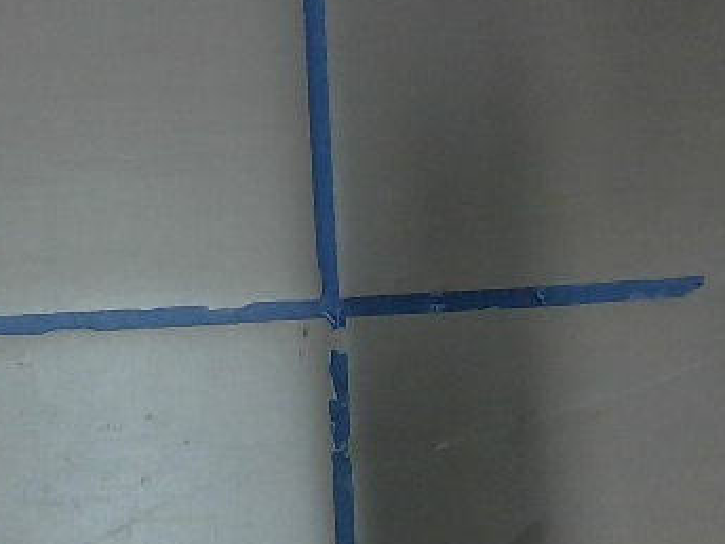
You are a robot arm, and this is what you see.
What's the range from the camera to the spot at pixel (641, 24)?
Approximately 489 mm

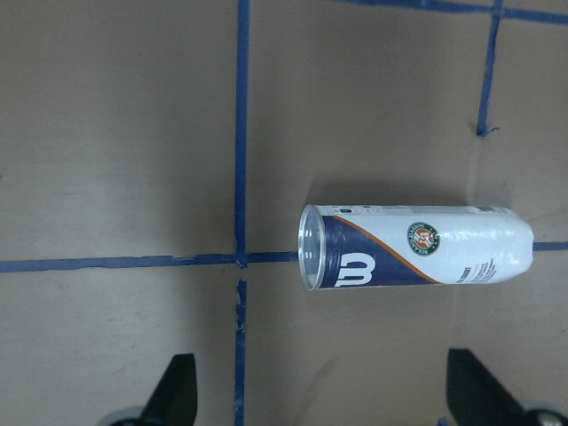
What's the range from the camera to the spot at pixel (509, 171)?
Approximately 436 mm

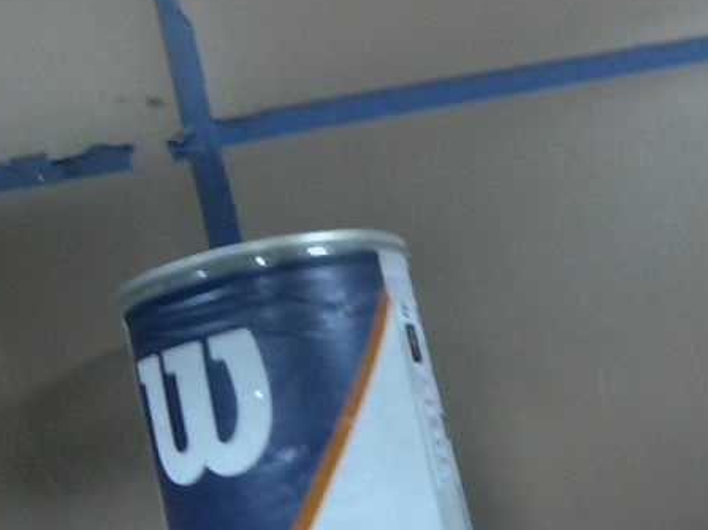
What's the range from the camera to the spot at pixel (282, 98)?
Approximately 247 mm

